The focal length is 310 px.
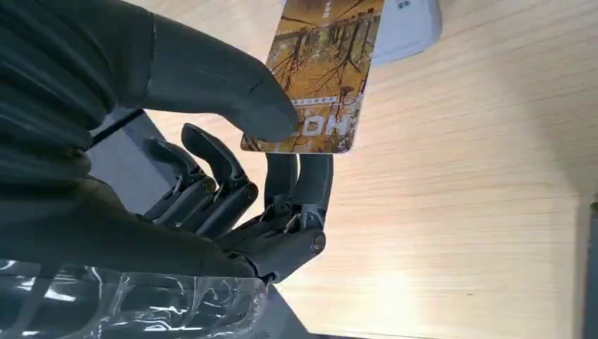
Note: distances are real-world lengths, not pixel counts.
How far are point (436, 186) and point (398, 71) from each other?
0.110 m

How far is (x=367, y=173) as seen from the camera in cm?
28.2

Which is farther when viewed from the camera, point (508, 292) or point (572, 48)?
point (508, 292)

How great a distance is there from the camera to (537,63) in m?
0.186

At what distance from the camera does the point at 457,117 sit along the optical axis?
0.223 m

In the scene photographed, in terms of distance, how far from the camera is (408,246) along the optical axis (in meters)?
0.326

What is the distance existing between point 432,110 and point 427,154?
1.56 inches

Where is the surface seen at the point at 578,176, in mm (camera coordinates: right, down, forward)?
(205, 4, 221)

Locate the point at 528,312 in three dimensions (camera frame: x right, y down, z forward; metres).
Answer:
(0.251, 0.154, 0.330)

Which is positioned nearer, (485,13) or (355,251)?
(485,13)

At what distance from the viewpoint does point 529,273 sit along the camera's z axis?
29.5cm

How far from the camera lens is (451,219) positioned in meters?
0.285

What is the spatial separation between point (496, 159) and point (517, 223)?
0.238 ft

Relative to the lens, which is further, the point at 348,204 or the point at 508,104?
the point at 348,204

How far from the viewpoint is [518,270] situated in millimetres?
297

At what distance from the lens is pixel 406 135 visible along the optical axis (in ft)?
0.805

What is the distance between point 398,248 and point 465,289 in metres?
0.092
